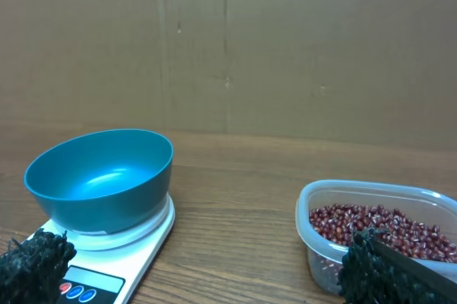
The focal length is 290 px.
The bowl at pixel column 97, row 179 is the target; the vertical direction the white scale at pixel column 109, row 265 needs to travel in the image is up.
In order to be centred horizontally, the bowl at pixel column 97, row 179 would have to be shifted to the right.
